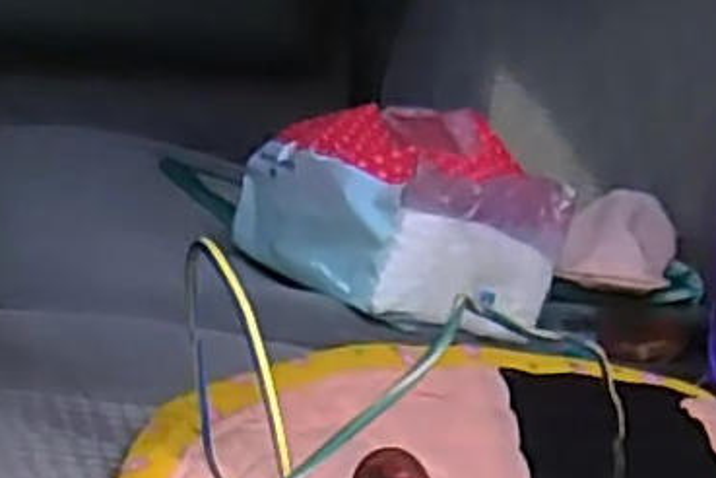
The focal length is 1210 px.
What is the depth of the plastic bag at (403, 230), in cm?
70.3
